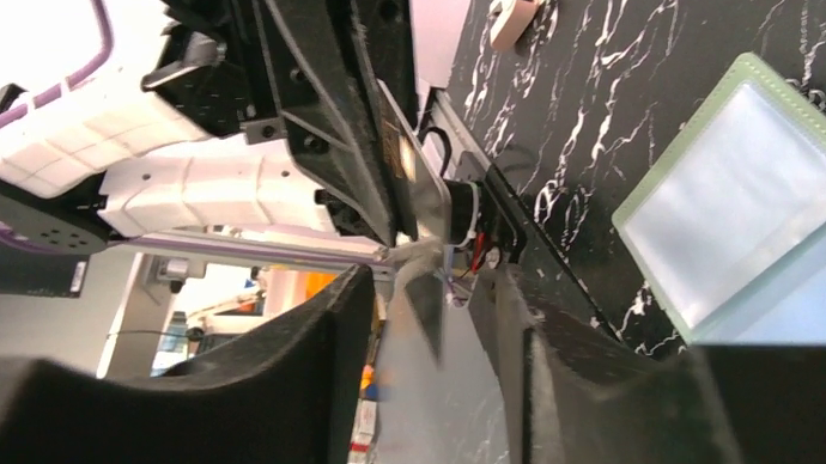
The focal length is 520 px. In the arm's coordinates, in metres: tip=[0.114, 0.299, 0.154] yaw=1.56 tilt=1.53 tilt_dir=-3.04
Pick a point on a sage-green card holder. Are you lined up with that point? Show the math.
Sage-green card holder: pixel (790, 249)
Spot straight below the gripper: (771, 324)
Gap right in the image ~ 0.017 m
Gap up in the image ~ 0.023 m
Image right, in the arm's axes = (cos(yaw), sin(yaw)) = (cos(1.56), sin(1.56)) = (0.011, 1.000)
Image up, in the arm's axes = (-sin(yaw), cos(yaw)) = (-1.000, 0.011)
Move = gap right * image right + gap up * image up = 0.017 * (0.011, 1.000) + 0.023 * (-1.000, 0.011) = (-0.023, 0.017) m
Goal = tip + move = (0.114, 0.299) + (-0.023, 0.017) = (0.091, 0.316) m
Distance to move = sqrt((-0.023)**2 + 0.017**2) = 0.029 m
Lined up (within 0.02 m)? 0.029 >= 0.02, so no
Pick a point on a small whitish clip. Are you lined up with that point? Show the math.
Small whitish clip: pixel (518, 0)
Spot straight below the gripper: (771, 324)
Gap right in the image ~ -0.109 m
Gap up in the image ~ 0.333 m
Image right, in the arm's axes = (cos(yaw), sin(yaw)) = (cos(1.56), sin(1.56)) = (0.011, 1.000)
Image up, in the arm's axes = (-sin(yaw), cos(yaw)) = (-1.000, 0.011)
Move = gap right * image right + gap up * image up = -0.109 * (0.011, 1.000) + 0.333 * (-1.000, 0.011) = (-0.334, -0.105) m
Goal = tip + move = (0.114, 0.299) + (-0.334, -0.105) = (-0.220, 0.194) m
Distance to move = sqrt((-0.334)**2 + (-0.105)**2) = 0.350 m
Lined up (within 0.02 m)? 0.350 >= 0.02, so no
